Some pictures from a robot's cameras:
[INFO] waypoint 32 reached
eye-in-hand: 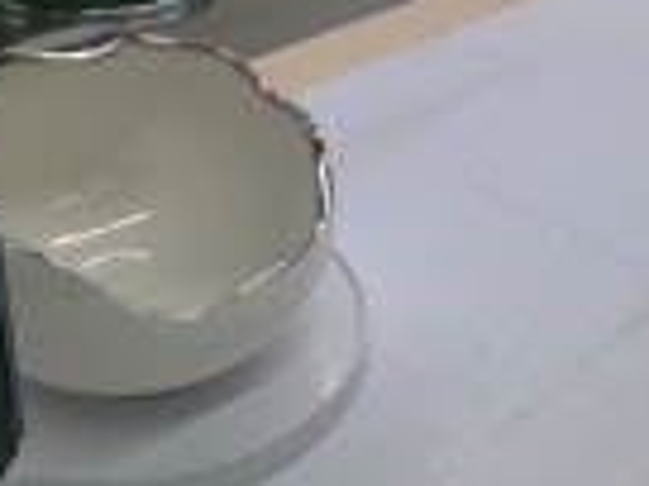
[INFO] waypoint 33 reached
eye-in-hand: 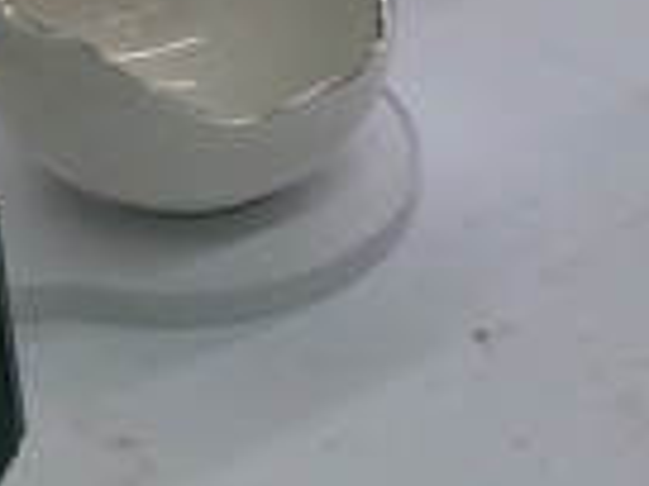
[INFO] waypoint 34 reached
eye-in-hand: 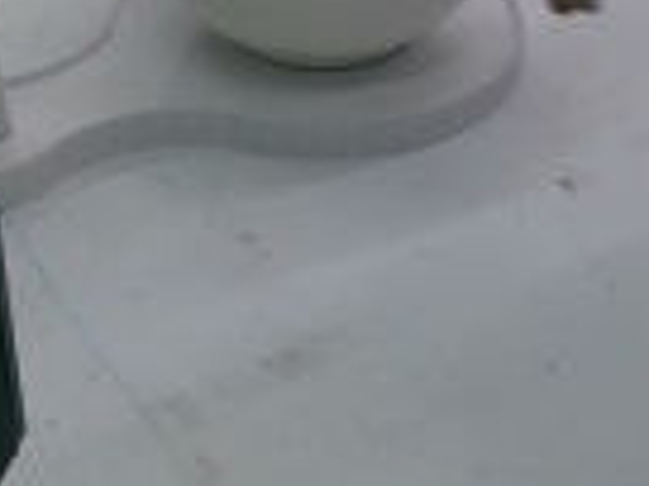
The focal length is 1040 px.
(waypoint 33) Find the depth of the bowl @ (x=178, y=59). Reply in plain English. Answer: The bowl @ (x=178, y=59) is at a depth of 38 centimetres.
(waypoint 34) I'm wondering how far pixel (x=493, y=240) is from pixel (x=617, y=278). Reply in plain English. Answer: The Euclidean distance from pixel (x=617, y=278) to pixel (x=493, y=240) measures 4 centimetres.
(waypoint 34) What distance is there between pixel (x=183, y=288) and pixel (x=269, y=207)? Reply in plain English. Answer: Taking depth into account, pixel (x=183, y=288) and pixel (x=269, y=207) are 5 centimetres apart.
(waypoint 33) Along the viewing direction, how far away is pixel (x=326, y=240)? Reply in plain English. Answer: Pixel (x=326, y=240) appears at a camera distance of 35 centimetres.
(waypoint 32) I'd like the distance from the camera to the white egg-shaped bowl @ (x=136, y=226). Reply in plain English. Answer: The z-distance from the camera to the white egg-shaped bowl @ (x=136, y=226) is 40 centimetres.
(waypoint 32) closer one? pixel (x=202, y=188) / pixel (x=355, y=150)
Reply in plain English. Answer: Of pixel (x=202, y=188) and pixel (x=355, y=150), the shallower in depth is pixel (x=202, y=188).
